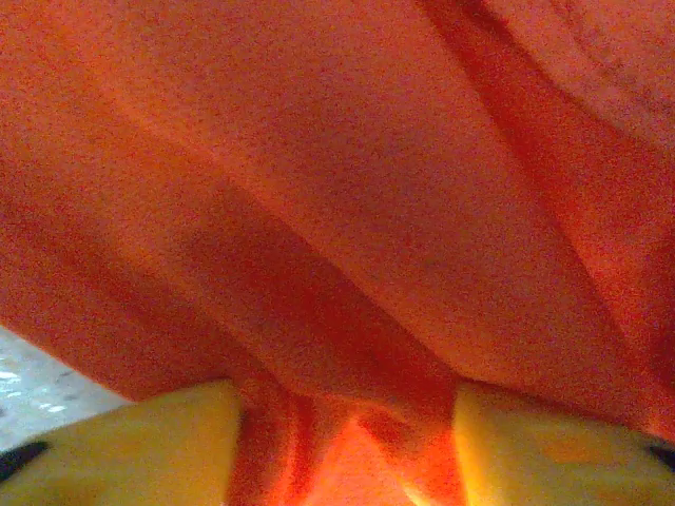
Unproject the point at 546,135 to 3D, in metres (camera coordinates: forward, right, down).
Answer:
(0.076, 0.039, -0.022)

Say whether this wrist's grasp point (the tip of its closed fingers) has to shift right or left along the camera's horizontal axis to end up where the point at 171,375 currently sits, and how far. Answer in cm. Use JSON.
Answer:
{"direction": "left", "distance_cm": 3.6}

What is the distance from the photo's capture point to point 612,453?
6.1cm

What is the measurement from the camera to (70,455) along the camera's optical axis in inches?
2.39

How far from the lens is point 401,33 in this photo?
2.64 inches

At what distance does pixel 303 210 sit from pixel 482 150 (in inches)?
1.35

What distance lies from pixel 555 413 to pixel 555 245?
3.1cm

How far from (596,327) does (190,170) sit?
0.08 meters

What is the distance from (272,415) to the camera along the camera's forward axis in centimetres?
8.7

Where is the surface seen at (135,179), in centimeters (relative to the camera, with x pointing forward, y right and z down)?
(7.5, -3.7, -1.3)

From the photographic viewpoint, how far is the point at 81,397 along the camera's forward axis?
0.276 feet

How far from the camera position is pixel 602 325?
0.08 metres

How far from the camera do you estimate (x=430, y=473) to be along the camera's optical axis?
0.09 m

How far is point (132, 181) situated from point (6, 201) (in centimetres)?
2.2

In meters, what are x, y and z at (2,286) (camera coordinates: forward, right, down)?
(0.075, -0.062, 0.006)

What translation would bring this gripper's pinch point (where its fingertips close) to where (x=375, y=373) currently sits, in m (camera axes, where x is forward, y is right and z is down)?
(-0.009, 0.007, -0.009)

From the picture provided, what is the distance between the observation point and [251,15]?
0.07 metres

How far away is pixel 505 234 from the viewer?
0.251 feet

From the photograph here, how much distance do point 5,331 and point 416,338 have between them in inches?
3.17

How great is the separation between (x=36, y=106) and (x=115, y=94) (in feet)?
0.05

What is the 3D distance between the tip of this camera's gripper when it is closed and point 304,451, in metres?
0.01
